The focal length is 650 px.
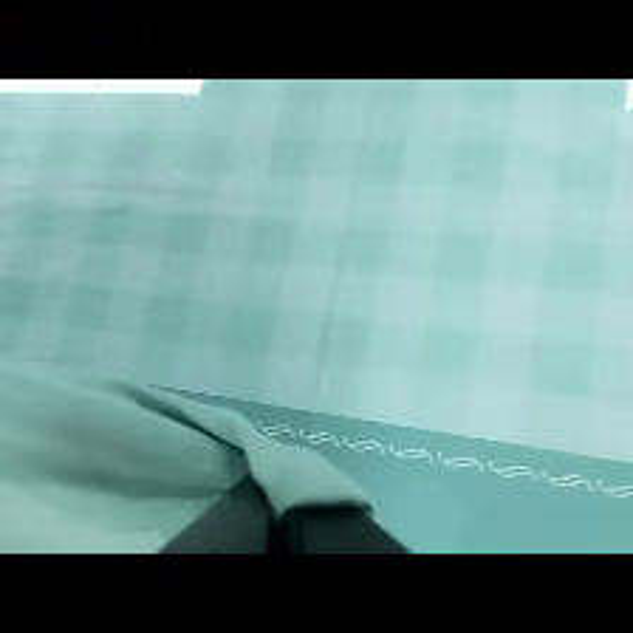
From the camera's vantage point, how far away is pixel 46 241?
602mm

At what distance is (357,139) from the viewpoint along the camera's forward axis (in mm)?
552

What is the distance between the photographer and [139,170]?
59.9 cm

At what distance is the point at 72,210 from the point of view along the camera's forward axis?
0.604 meters

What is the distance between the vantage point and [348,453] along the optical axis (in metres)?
0.485

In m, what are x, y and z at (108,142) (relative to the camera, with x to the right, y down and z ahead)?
(-0.157, -0.198, 0.614)

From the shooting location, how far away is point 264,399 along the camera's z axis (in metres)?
0.514

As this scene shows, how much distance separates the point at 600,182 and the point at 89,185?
43.5 cm

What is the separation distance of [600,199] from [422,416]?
0.687 ft

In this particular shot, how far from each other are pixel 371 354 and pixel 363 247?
91 millimetres

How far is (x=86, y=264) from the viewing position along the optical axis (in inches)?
23.05

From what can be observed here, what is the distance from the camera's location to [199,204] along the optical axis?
22.58 inches

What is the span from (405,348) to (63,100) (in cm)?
41.9

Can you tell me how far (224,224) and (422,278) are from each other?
17.7 centimetres

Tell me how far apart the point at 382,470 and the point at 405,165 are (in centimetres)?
25.0

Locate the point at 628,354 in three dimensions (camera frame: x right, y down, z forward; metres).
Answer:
(0.246, 0.002, 0.453)

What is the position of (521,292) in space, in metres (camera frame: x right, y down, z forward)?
(0.184, -0.044, 0.483)

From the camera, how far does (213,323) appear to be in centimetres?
54.0
